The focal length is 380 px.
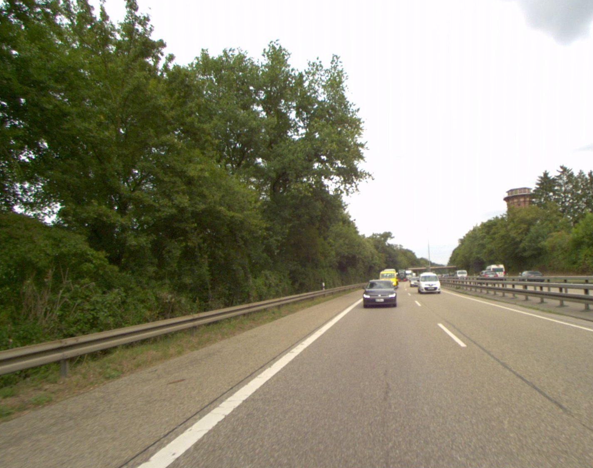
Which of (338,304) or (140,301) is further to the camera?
(338,304)

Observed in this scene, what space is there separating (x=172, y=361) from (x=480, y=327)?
824 cm

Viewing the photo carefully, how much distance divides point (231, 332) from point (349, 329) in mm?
3615

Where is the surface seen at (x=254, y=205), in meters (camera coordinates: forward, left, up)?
(21.96, 2.00, 1.47)

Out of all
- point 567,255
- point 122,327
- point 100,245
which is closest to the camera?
point 122,327

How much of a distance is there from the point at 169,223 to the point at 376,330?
10.7 metres

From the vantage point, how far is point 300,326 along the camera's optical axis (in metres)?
13.7

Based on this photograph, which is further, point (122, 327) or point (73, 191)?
point (73, 191)

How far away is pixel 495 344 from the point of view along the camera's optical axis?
775cm

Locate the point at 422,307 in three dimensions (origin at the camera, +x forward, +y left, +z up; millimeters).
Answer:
(17840, -6286, -3650)

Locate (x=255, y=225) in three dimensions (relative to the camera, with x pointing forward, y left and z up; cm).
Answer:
(2041, 184, 35)

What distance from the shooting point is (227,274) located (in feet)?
67.7

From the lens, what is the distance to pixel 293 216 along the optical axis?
2781 cm

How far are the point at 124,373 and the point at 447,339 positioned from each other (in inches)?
273

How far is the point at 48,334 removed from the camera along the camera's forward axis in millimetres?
10290

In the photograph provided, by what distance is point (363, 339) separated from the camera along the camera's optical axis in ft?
32.4

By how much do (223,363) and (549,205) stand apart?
70.1 meters

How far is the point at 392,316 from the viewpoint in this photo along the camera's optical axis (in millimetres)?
14745

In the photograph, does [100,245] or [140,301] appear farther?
[100,245]

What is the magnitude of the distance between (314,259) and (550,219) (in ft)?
154

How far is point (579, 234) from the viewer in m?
40.6

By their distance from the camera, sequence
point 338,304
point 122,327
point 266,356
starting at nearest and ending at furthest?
point 266,356 < point 122,327 < point 338,304

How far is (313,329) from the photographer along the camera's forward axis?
12.6m
